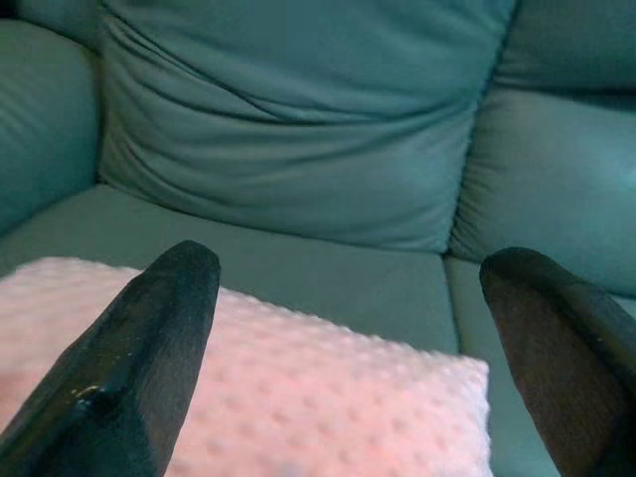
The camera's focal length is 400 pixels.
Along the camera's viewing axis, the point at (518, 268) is 8.8 cm out.
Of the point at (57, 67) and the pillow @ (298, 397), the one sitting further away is the point at (57, 67).
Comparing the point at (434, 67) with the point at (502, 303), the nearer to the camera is the point at (502, 303).
